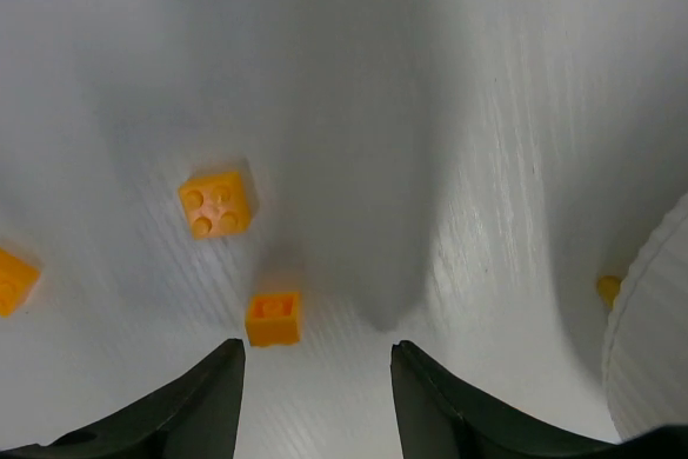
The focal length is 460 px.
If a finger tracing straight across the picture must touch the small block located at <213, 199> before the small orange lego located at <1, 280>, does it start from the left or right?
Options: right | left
right

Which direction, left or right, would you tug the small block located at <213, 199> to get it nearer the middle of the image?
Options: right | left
right

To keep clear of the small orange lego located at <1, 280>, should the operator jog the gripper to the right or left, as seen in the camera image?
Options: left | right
right

